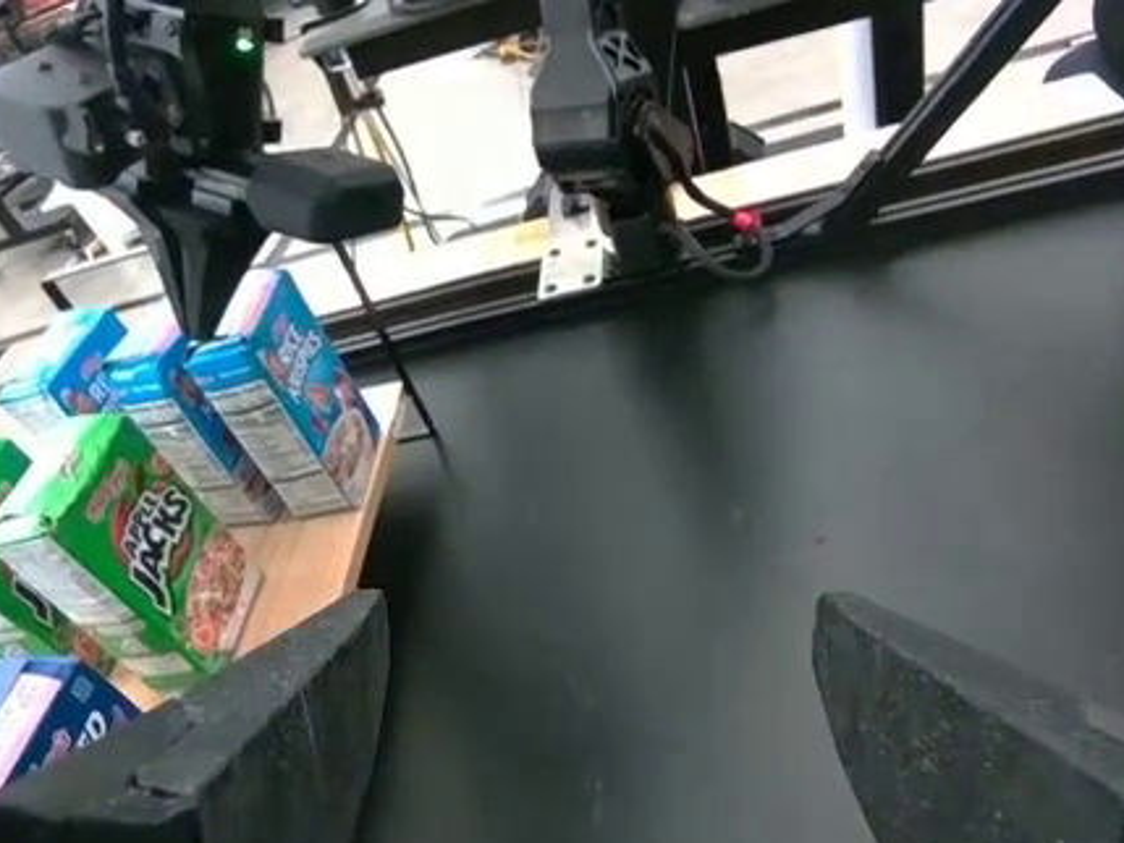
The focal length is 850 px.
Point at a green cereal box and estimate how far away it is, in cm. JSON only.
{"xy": [108, 535], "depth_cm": 37.3}
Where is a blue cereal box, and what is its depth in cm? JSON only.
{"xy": [43, 708], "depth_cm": 26.6}
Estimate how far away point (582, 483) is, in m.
0.506
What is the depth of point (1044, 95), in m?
0.647
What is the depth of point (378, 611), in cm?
10.2
